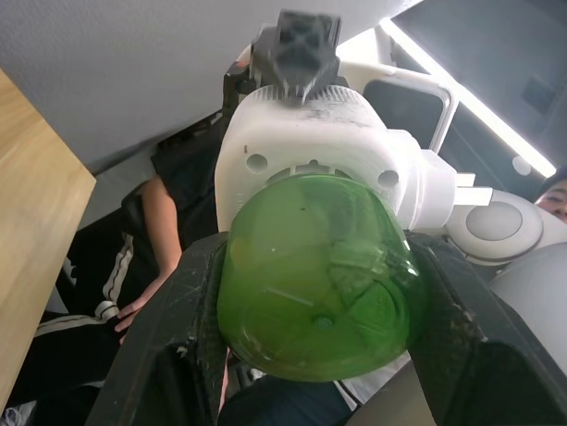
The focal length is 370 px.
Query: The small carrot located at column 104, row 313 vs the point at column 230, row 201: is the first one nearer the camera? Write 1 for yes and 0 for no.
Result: Can't see any small carrot
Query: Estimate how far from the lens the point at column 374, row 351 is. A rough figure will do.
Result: 3 inches
